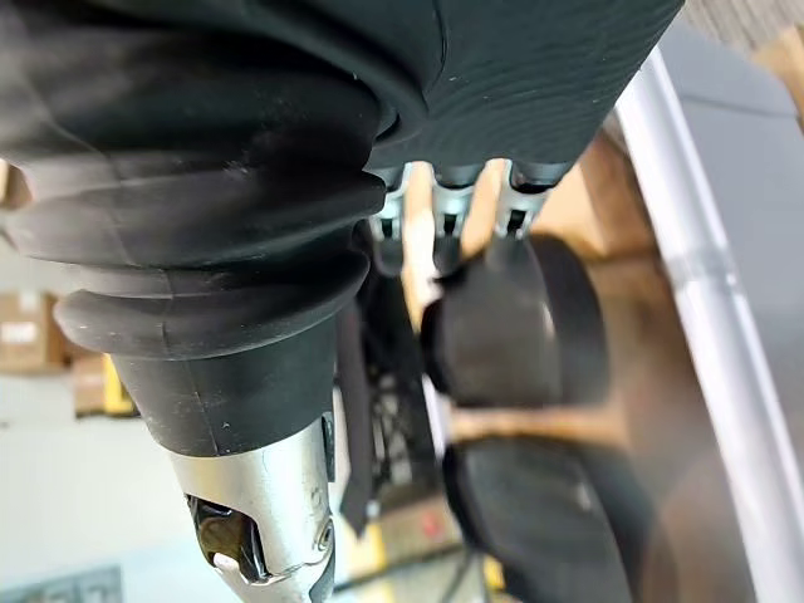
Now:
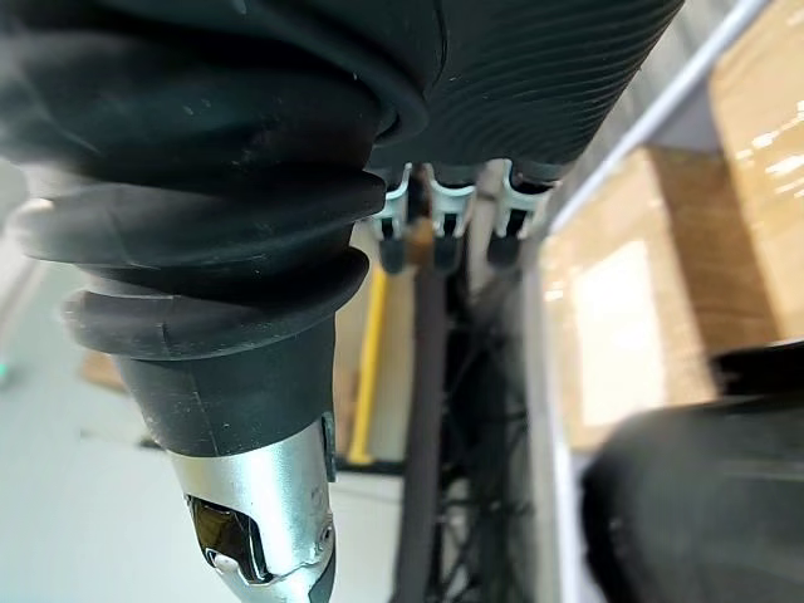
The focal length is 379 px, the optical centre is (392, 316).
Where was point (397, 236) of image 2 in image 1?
on the gripper
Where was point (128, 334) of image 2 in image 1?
on the gripper
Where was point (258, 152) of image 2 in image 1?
on the gripper
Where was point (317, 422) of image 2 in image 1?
on the gripper
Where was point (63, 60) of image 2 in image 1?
on the gripper
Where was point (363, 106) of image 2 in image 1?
on the gripper
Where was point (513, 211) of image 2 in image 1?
on the gripper
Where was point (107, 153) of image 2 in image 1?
on the gripper
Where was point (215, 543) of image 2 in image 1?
on the gripper
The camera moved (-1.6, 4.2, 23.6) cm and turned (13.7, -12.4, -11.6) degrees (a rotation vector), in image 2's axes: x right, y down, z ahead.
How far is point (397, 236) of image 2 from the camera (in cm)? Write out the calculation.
Match in image 1: it moves with the camera, so can't triangulate
Depth by eye ≈ 16.3 cm
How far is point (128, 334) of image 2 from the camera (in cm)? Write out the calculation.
Match in image 1: it moves with the camera, so can't triangulate
Depth by eye ≈ 5.7 cm
